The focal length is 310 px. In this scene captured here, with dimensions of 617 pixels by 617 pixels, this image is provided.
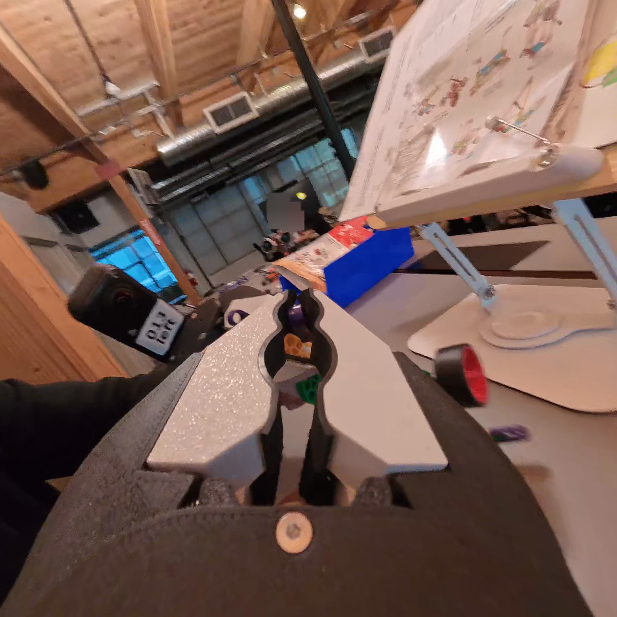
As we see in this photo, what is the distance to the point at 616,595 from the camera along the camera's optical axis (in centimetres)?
14.1

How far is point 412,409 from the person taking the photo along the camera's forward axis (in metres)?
0.08

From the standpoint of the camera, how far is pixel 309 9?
445.1 centimetres

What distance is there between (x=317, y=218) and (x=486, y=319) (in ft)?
9.60

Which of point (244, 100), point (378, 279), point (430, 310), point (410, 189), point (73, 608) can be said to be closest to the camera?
point (73, 608)

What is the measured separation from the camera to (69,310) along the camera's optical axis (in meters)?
0.19

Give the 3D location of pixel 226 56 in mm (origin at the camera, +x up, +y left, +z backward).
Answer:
(3467, 1140, -4365)

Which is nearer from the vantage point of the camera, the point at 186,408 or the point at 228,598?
the point at 228,598

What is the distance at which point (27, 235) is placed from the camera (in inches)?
151.94

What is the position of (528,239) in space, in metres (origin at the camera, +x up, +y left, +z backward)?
(0.113, -0.368, -0.532)

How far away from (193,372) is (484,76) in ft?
1.08

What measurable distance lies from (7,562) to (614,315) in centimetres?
59.5

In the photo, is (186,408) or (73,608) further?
(186,408)

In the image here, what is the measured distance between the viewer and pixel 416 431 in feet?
0.23

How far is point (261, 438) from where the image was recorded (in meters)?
0.07

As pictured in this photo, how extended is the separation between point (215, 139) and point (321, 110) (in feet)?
13.79

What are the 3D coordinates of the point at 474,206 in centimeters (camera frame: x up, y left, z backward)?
(8.1, -13.2, -25.4)

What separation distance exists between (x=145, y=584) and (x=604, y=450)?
0.27 meters

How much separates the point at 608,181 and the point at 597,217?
1922mm

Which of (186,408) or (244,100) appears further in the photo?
(244,100)

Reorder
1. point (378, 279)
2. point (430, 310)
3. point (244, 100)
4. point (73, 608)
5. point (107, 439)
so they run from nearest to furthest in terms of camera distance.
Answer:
point (73, 608) → point (107, 439) → point (430, 310) → point (378, 279) → point (244, 100)

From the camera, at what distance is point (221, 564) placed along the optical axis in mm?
44

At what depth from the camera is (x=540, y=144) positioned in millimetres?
201
